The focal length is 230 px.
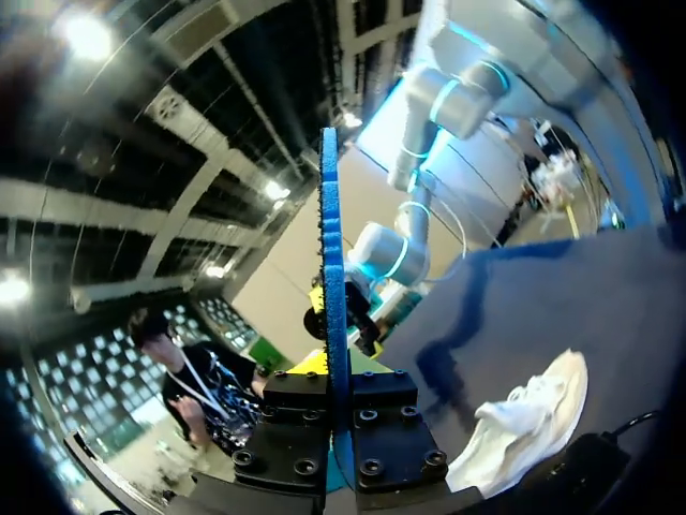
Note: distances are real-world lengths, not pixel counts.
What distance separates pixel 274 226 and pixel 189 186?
3234 mm

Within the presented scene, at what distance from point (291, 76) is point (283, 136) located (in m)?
1.73

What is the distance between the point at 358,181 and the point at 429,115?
1836 millimetres

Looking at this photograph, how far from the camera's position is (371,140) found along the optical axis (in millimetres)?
1925

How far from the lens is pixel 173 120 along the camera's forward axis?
8.644ft

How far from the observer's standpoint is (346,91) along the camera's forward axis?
16.635 ft

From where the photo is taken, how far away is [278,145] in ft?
17.43

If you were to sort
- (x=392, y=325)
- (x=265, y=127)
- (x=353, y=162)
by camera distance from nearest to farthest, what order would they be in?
1. (x=392, y=325)
2. (x=353, y=162)
3. (x=265, y=127)

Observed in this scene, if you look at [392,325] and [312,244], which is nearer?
[392,325]

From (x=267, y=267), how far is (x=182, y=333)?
574.7 cm

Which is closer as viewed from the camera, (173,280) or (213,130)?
(213,130)

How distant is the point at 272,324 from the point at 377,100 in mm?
6231

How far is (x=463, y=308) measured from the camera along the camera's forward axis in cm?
67.0

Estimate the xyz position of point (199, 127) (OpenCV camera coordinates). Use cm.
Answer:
(-277.3, -266.8, 321.7)

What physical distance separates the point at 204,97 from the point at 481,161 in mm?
4698

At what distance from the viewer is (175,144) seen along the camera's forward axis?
3127 millimetres

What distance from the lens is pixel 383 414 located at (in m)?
0.07

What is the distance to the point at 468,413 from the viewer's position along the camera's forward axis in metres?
0.33

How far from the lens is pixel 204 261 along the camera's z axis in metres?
6.43

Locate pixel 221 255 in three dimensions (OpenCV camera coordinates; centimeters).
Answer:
(-409.4, -24.3, 699.9)

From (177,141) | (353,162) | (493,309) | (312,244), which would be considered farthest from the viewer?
(177,141)

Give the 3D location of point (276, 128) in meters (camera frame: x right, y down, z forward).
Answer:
(-1.617, -3.351, 4.761)

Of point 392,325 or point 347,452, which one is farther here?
point 392,325
